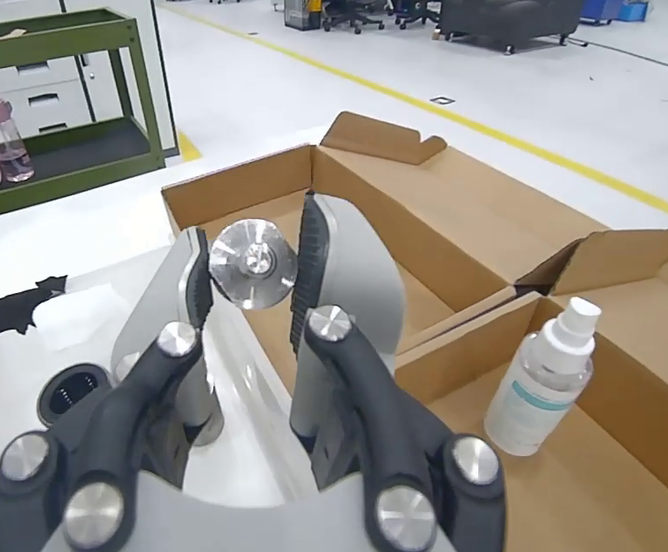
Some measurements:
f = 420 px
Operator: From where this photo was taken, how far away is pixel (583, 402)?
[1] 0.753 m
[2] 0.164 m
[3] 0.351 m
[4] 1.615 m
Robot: [3]
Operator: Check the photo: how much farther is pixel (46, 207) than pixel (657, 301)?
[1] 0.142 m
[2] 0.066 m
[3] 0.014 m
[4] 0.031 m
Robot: [1]
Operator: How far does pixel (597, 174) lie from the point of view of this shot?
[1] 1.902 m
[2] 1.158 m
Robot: [1]
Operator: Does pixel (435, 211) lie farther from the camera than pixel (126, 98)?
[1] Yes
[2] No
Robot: [2]
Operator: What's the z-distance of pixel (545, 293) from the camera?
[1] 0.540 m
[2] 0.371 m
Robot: [2]
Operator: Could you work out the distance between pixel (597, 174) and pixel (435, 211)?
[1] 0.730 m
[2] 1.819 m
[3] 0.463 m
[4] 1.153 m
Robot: [2]
